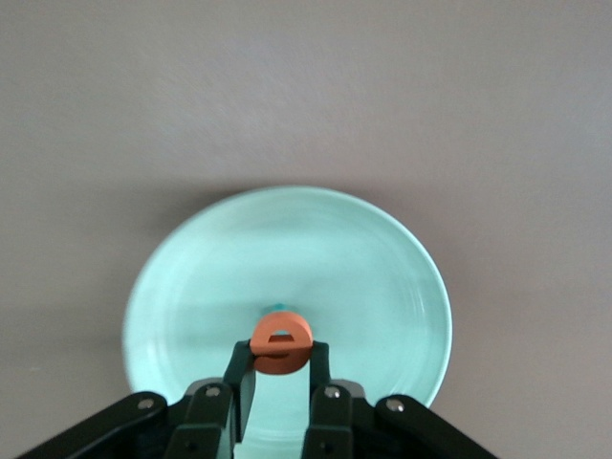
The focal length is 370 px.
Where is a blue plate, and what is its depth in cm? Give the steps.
Position in the image: (316, 251)
Opposite edges: (132, 294), (447, 296)
Span in the image = √((447 − 132)² + (296 − 294)²) = 315 px
Real span ≈ 18.6 cm
Distance = focal length × real span ÷ span in the image = 370 × 18.6 ÷ 315 = 21.8 cm
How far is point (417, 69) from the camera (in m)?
0.22
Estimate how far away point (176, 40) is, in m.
0.21
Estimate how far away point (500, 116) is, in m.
0.23
